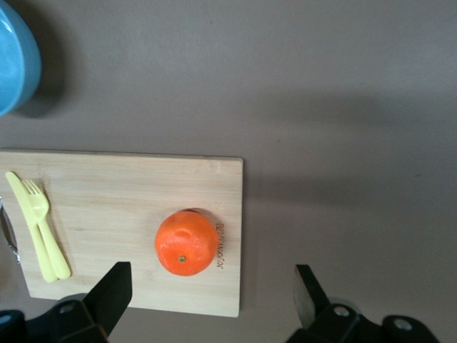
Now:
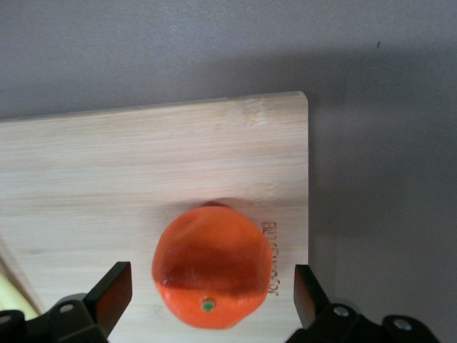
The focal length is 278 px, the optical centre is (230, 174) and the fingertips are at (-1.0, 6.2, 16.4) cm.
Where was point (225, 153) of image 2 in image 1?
[199, 184]
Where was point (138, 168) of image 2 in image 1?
[152, 187]
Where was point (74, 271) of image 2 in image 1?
[101, 244]
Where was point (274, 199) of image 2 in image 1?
[223, 211]
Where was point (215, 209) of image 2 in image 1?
[190, 213]
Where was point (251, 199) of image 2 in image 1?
[211, 210]
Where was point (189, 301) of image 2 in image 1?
[172, 256]
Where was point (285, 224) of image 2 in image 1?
[228, 225]
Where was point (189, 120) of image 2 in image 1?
[182, 166]
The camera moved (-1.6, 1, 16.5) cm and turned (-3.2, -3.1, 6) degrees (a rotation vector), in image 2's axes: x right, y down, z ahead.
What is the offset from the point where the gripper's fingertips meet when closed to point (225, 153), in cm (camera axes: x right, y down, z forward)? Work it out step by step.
In image 1: (199, 184)
Lens distortion: small
Without the rotation = (199, 184) rotated by (3.2, 3.1, -6) degrees = (215, 171)
Shift in y = 171 - 153 = 18 px
Pixels from centre = 171 - 174 = -3 px
Depth = (focal length × move down - pixels from centre × move ahead) / shift = (278 × 1 - (-3) × 16.5) / 18 = (278 - (-49.5)) / 18 = 327.5 / 18 = 18.2 cm
Right of the camera = (x - centre x) × depth / focal length = (225 - 230) × 18.2 / 278 = -0.3 cm
Down from the camera = (y - centre y) × depth / focal length = (153 - 174) × 18.2 / 278 = -1.4 cm
Offset = (right, down, depth) - fingertips = (-0.3, -1.4, 18.2) - (-1.0, 6.2, 16.4) = (0.7, -7.6, 1.8) cm
If I closed now, would that point be between the fingertips? no
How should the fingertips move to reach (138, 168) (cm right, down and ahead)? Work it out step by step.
In image 1: (152, 187)
Lens distortion: small
Without the rotation = (152, 187) rotated by (3.2, 3.1, -6) degrees = (169, 179)
Shift in x = 169 - 138 = 31 px
Pixels from centre = 169 - 230 = -61 px
Depth = (focal length × move right - pixels from centre × move ahead) / shift = (278 × (-1.6) - (-61) × 16.5) / 31 = (-444.8 - (-1006.5)) / 31 = 561.7 / 31 = 18.1 cm
Right of the camera = (x - centre x) × depth / focal length = (138 - 230) × 18.1 / 278 = -6.0 cm
Down from the camera = (y - centre y) × depth / focal length = (168 - 174) × 18.1 / 278 = -0.4 cm
Offset = (right, down, depth) - fingertips = (-6.0, -0.4, 18.1) - (-1.0, 6.2, 16.4) = (-5.0, -6.6, 1.7) cm
If I closed now, would that point be between the fingertips? no
